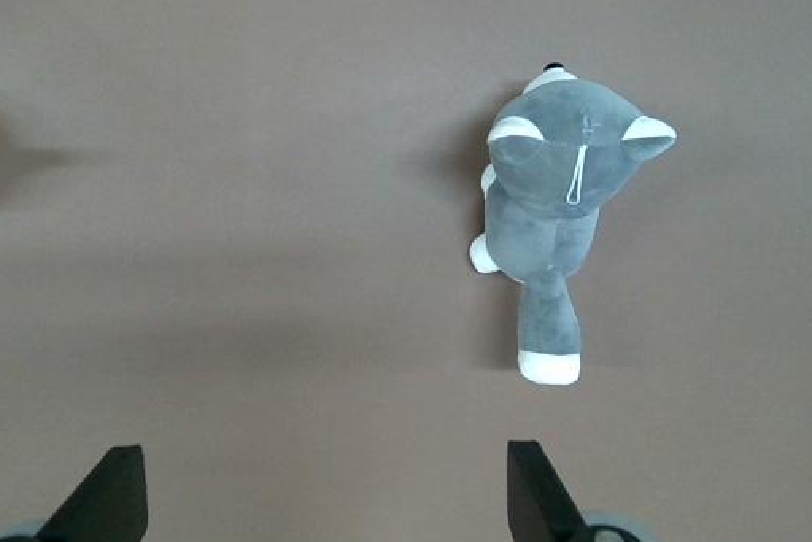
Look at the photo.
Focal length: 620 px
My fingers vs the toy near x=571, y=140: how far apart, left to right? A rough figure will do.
Right 16 centimeters.
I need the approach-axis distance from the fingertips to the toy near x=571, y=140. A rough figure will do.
Approximately 30 centimeters.
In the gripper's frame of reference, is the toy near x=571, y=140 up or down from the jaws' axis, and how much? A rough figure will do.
Up 9 centimeters.
